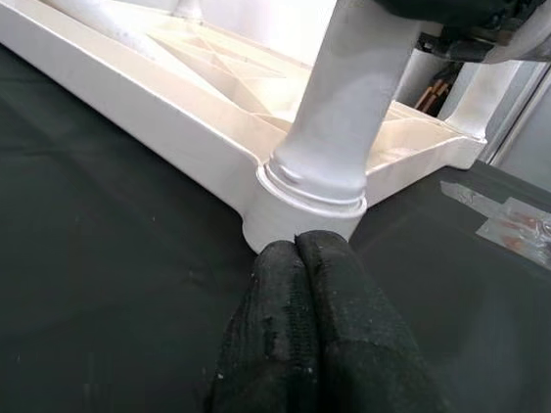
> Of the spot at pixel x=496, y=327 and the spot at pixel x=49, y=126, which is a longer way from the camera?
The spot at pixel x=49, y=126.
> Looking at this photo, what's the depth of the spot at pixel x=343, y=147?
It's roughly 158 millimeters from the lens.
> Can you tell how far the spot at pixel x=116, y=335 is from the camera?
Its depth is about 131 millimeters.
> how far is it the spot at pixel x=157, y=190 to the spot at pixel x=49, y=126
It's about 87 millimeters.
> The spot at pixel x=116, y=335 is how far from the spot at pixel x=281, y=163?
Somewhere around 88 millimeters.
